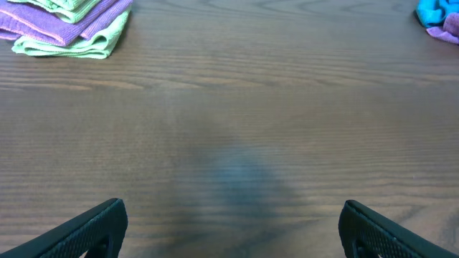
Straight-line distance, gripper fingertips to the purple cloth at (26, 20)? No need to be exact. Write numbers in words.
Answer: thirty-five centimetres
